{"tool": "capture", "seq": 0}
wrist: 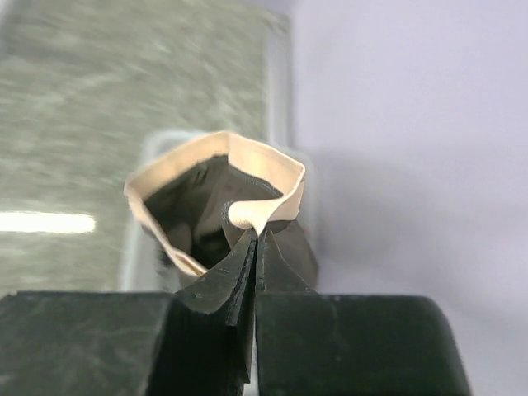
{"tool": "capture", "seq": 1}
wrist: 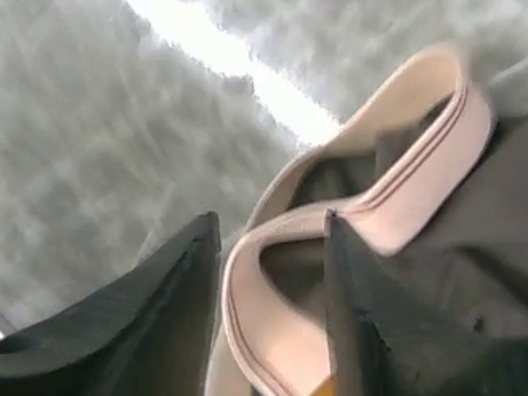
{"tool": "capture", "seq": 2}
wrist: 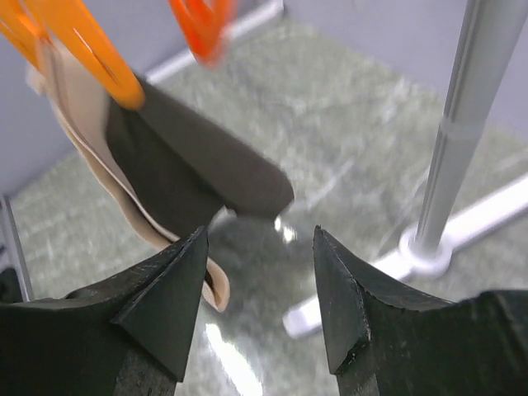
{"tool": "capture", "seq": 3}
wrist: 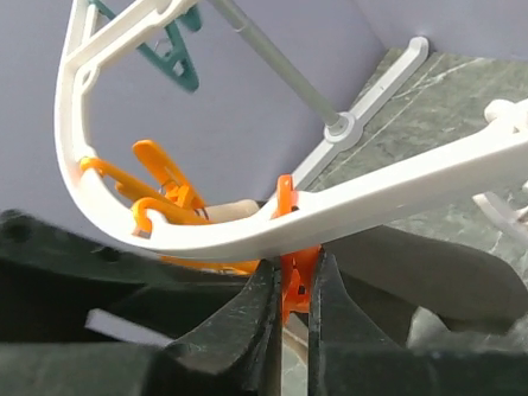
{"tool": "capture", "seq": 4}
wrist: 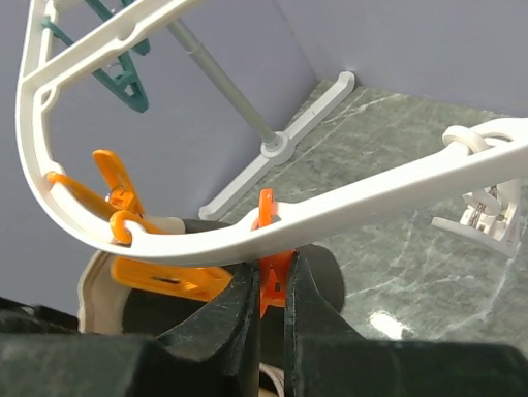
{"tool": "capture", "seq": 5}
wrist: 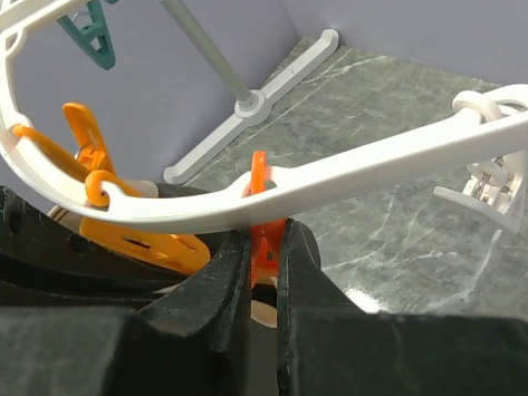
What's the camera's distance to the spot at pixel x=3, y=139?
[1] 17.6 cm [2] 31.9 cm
1

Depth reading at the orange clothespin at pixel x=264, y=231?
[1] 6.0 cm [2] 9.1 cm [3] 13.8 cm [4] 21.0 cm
3

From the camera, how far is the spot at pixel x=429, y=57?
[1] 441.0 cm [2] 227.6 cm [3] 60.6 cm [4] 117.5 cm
3

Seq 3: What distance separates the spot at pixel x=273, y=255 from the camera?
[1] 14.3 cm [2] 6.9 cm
1

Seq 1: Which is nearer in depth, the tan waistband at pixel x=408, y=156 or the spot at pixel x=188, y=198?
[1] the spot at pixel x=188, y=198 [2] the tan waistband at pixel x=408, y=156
2

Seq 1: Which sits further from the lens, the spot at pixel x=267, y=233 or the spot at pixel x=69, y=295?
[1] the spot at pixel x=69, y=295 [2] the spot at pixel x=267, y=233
1

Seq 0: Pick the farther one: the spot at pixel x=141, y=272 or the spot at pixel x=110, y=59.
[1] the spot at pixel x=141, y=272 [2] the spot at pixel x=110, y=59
2

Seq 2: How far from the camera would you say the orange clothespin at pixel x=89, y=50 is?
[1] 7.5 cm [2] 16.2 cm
2

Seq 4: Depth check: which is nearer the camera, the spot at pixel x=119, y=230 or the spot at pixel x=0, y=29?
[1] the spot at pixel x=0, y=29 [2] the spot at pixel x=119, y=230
2

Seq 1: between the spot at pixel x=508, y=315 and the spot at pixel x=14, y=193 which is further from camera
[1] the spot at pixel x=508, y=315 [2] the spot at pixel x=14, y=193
2

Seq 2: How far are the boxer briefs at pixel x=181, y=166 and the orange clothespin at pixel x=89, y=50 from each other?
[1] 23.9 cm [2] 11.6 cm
2

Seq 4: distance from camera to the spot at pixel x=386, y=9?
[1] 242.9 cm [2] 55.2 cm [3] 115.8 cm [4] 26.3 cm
2

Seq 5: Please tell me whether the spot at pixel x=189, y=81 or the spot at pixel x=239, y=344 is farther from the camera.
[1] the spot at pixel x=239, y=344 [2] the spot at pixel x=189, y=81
2

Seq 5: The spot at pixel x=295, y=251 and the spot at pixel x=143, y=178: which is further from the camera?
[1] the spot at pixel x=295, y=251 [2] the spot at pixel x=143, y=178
2

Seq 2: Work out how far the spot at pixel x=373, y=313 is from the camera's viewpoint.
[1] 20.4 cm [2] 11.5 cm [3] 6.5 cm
3

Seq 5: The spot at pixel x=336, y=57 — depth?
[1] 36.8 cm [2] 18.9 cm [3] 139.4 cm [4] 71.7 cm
4

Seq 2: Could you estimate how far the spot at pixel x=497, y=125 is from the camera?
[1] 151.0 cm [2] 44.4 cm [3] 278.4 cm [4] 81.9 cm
2

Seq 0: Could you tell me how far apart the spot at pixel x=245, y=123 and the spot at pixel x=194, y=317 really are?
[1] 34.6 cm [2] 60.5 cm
2

